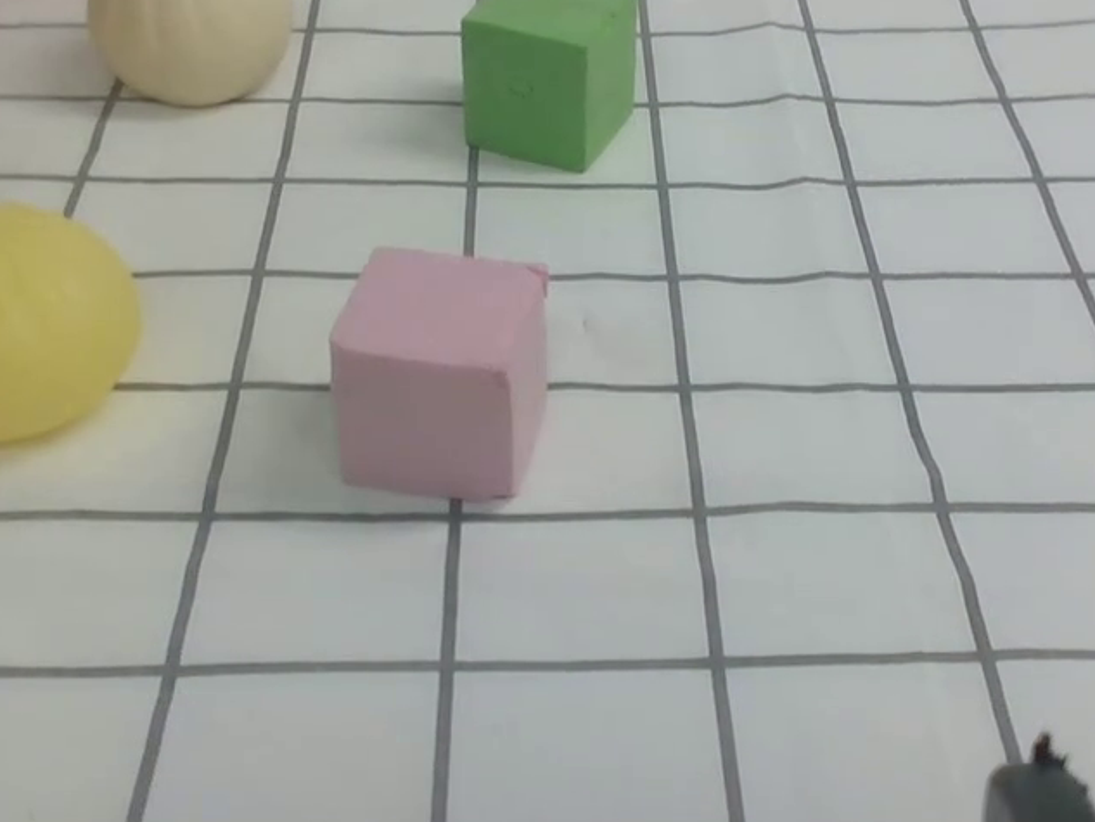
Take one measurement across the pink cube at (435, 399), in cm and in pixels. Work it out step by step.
Actual size: about 4.7 cm
Opposite edges: (429, 496), (446, 254)
Apparent size = sqrt((446 - 429)^2 + (496 - 254)^2) = 243 px
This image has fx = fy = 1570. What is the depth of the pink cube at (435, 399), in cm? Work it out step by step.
Depth = focal length * actual size / apparent size = 1570 * 4.7 / 243 = 30.4 cm
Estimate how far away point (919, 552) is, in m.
0.297
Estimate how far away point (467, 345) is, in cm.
28.7
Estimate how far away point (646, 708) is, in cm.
26.9
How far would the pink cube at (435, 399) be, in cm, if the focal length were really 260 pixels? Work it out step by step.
Depth = focal length * actual size / apparent size = 260 * 4.7 / 243 = 5.0 cm
